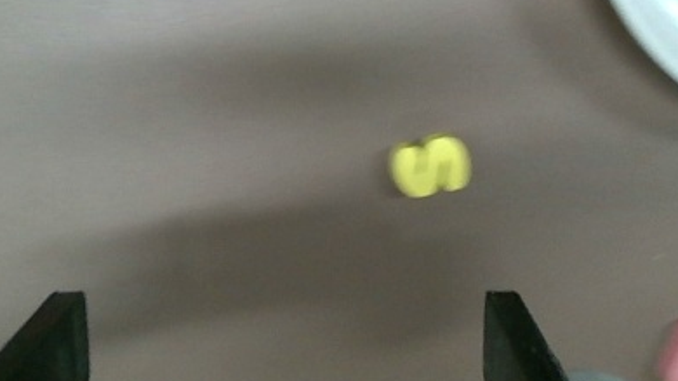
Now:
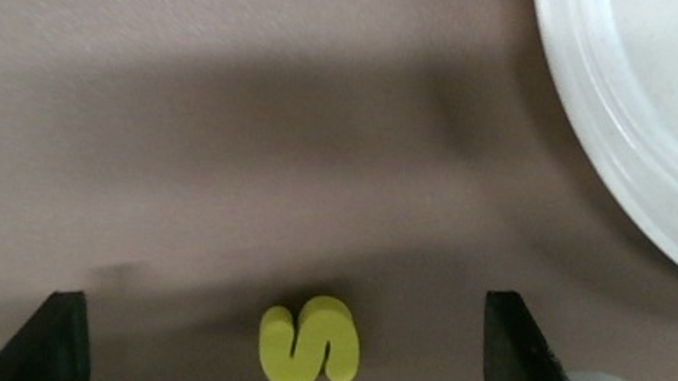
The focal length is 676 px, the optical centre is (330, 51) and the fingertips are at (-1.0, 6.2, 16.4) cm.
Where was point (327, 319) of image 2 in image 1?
[442, 145]
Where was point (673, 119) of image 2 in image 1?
out of view
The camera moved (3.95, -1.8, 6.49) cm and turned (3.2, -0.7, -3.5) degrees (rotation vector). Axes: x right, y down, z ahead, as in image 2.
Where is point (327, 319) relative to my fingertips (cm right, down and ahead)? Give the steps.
Same point in image 1: (442, 145)
Lens distortion: small
Corrected for the turn = (442, 145) rotated by (-3.2, 0.7, 3.5) degrees = (444, 191)
Shift in y = 191 - 319 = -128 px
Pixels from centre = 191 - 51 = 140 px
Depth = (focal length * move down - pixels from centre * move ahead) / shift = (676 * (-1.8) - 140 * 6.49) / (-128) = (-1216.8 - 908.6) / (-128) = -2125.4 / (-128) = 16.6 cm
Right of the camera = (x - centre x) * depth / focal length = (327 - 330) * 16.6 / 676 = -0.1 cm
Down from the camera = (y - centre y) * depth / focal length = (319 - 51) * 16.6 / 676 = 6.6 cm
Offset = (right, down, depth) - fingertips = (-0.1, 6.6, 16.6) - (-1.0, 6.2, 16.4) = (0.9, 0.4, 0.2) cm
Between the fingers? yes
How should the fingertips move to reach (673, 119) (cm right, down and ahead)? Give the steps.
Same point in image 1: out of view, so can't triangulate
Depth ~ 17.7 cm
Right of the camera = (x - centre x) * depth / focal length = (673 - 330) * 17.7 / 676 = 9.0 cm
Down from the camera = (y - centre y) * depth / focal length = (119 - 51) * 17.7 / 676 = 1.8 cm
Offset = (right, down, depth) - fingertips = (9.0, 1.8, 17.7) - (-1.0, 6.2, 16.4) = (10.0, -4.4, 1.3) cm
Between the fingers? no
